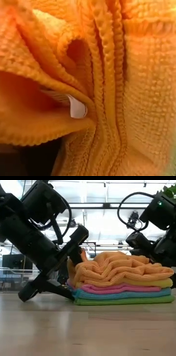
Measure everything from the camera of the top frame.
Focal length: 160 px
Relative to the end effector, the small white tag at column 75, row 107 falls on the left.
